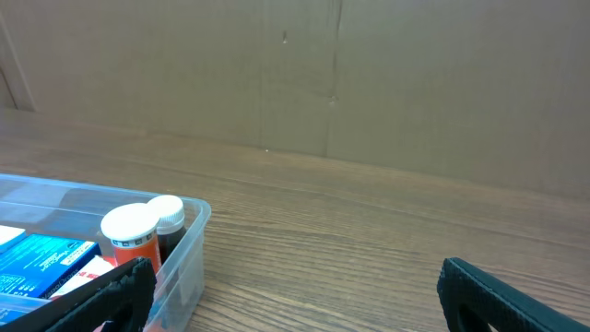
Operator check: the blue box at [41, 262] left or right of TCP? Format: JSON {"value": "left"}
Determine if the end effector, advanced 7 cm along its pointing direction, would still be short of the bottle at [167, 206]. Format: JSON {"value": true}
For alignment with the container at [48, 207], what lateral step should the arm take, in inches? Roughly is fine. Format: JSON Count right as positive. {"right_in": -11}
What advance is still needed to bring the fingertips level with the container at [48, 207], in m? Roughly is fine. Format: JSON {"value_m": 0.20}
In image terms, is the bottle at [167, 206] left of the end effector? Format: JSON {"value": true}
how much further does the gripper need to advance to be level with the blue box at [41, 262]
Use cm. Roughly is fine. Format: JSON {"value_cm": 16}
